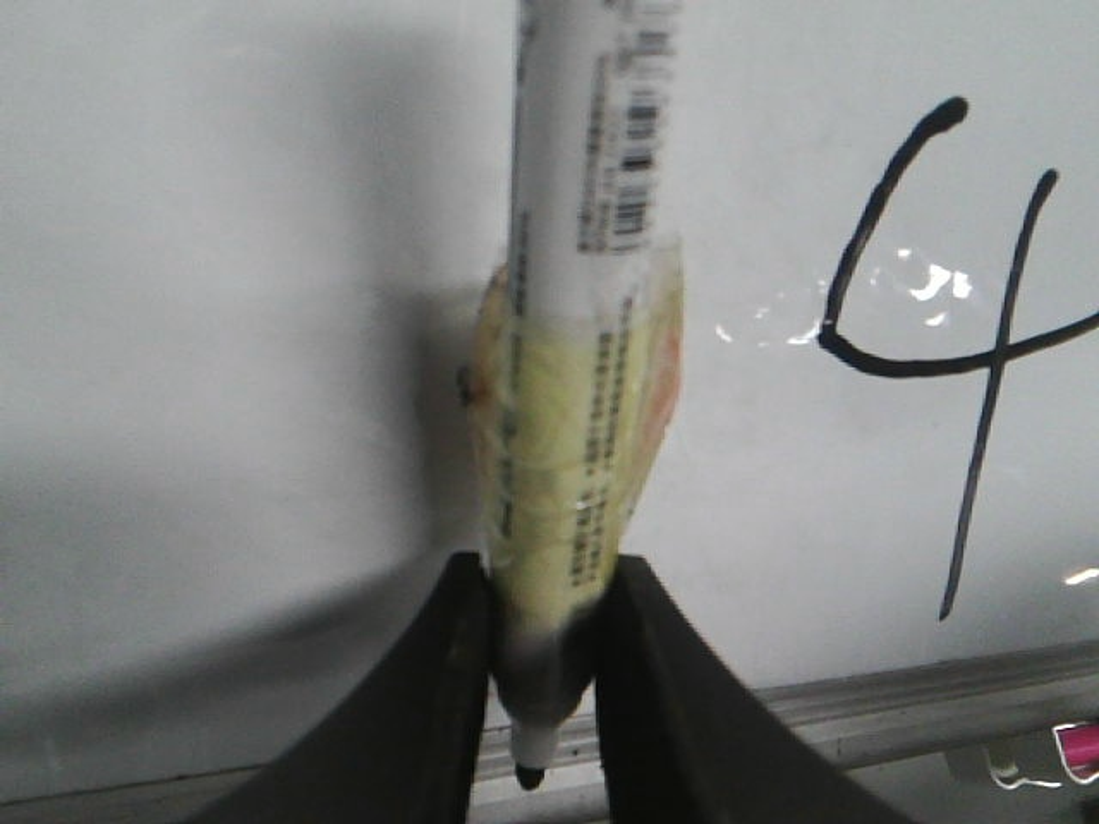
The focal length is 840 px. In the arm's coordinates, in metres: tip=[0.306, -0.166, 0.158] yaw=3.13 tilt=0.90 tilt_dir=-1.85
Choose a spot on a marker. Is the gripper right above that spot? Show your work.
Marker: at (584, 342)
Spot straight below the gripper: (547, 618)
Gap right in the image ≈ -0.011 m (measured parallel to the ground, though from here the point appears right of the landing spot)
Gap up in the image ≈ 0.019 m
Image right, in the arm's axes = (cos(yaw), sin(yaw)) = (cos(3.13), sin(3.13)) = (-1.000, 0.012)
Image up, in the arm's axes = (-sin(yaw), cos(yaw)) = (-0.012, -1.000)
Move = gap right × image right + gap up × image up = -0.011 × (-1.000, 0.012) + 0.019 × (-0.012, -1.000) = (0.011, -0.019) m
New position = tip + move = (0.306, -0.166) + (0.011, -0.019) = (0.317, -0.185) m
Distance to move = √(0.011² + (-0.019)²) = 0.022 m
Lined up (within 0.02 m)? 0.022 ≥ 0.02, so no
